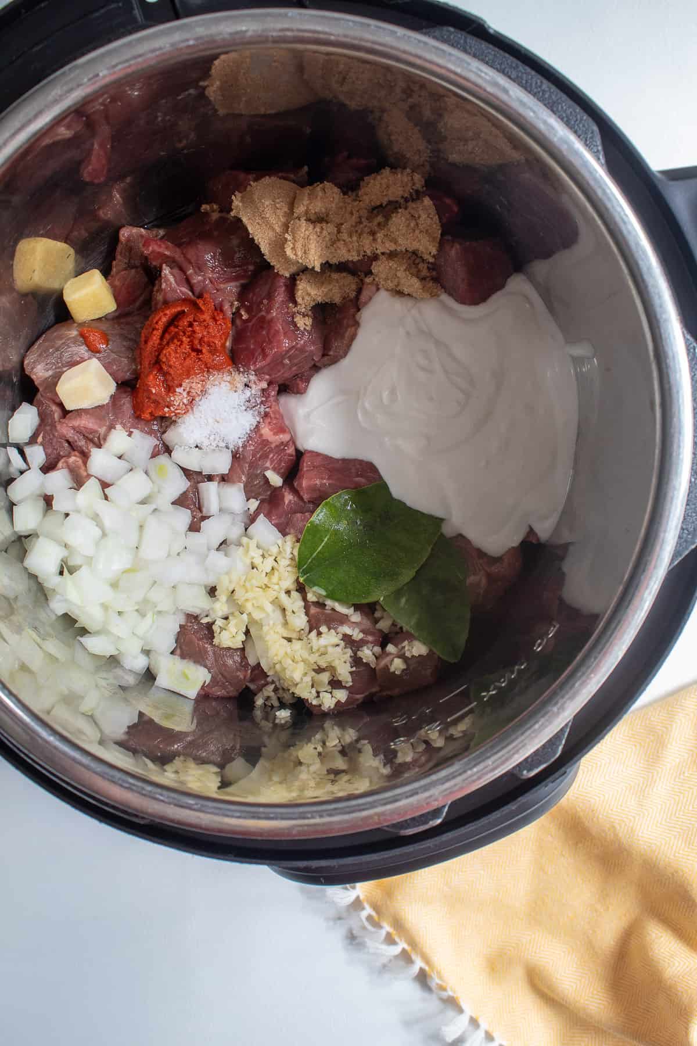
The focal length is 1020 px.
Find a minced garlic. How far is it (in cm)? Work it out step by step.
Pixel: (280, 622)
Edge pixels: (240, 545), (333, 706)
Span in pixels = sqrt((333 - 240)^2 + (706 - 545)^2) = 186 px
Real span: about 7.2 cm
Depth = focal length * real span / span in pixels = 1020 * 7.2 / 186 = 39.5 cm
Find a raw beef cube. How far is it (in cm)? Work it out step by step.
Pixel: (76, 351)
Edge pixels: (24, 366), (139, 338)
Span in pixels = sqrt((139 - 24)^2 + (366 - 338)^2) = 118 px
Real span: about 4.5 cm
Depth = focal length * real span / span in pixels = 1020 * 4.5 / 118 = 38.9 cm
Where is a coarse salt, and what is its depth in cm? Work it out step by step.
Pixel: (221, 414)
Edge pixels: (180, 446), (257, 388)
Span in pixels = sqrt((257 - 180)^2 + (446 - 388)^2) = 96 px
Real span: about 3.8 cm
Depth = focal length * real span / span in pixels = 1020 * 3.8 / 96 = 40.4 cm
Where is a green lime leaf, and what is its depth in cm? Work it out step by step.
Pixel: (363, 544)
Edge pixels: (298, 568), (441, 520)
Span in pixels = sqrt((441 - 298)^2 + (568 - 520)^2) = 151 px
Real span: about 5.9 cm
Depth = focal length * real span / span in pixels = 1020 * 5.9 / 151 = 39.9 cm
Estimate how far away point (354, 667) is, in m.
0.398
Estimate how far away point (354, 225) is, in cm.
37.5
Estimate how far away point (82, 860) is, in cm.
41.5
